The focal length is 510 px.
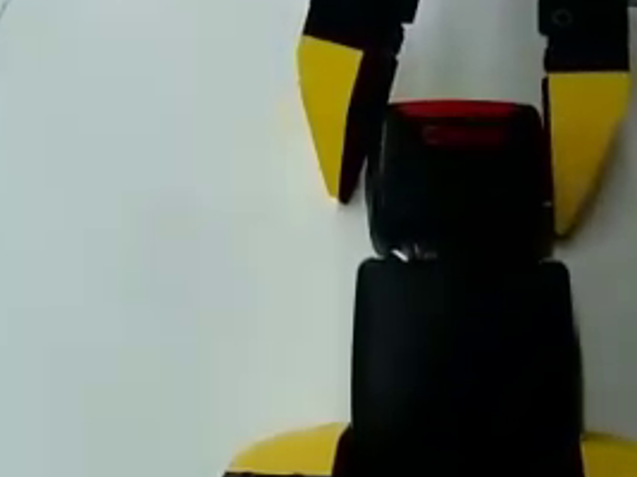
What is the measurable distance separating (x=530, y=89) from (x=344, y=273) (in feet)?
0.31

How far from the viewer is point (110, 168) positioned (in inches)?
7.67

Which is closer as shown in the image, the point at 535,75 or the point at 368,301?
the point at 368,301

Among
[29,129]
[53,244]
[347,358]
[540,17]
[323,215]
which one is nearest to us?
[540,17]

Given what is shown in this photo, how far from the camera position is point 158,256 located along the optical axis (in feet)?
0.56

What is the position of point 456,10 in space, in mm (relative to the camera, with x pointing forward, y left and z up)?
(190, -54, 95)

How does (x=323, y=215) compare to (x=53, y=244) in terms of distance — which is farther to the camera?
(x=53, y=244)

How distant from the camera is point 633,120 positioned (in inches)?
5.93

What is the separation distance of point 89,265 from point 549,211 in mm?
159

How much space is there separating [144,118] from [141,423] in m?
0.12

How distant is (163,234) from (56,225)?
0.06m

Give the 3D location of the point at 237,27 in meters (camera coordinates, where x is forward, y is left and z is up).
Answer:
(0.213, 0.040, 0.093)

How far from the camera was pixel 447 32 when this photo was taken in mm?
186

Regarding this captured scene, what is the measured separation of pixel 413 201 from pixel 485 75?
7.5 cm

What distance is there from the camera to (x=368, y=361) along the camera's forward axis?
113mm

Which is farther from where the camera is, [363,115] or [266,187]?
[266,187]

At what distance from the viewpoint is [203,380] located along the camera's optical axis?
0.491 ft

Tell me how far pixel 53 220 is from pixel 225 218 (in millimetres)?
83

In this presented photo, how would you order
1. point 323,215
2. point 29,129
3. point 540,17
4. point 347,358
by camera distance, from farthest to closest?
point 29,129
point 323,215
point 347,358
point 540,17

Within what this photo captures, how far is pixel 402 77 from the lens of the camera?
7.08 inches

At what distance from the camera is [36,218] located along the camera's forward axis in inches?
7.67

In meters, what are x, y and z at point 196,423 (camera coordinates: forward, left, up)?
(0.144, 0.039, -0.055)

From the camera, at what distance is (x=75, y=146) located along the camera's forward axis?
20.6cm
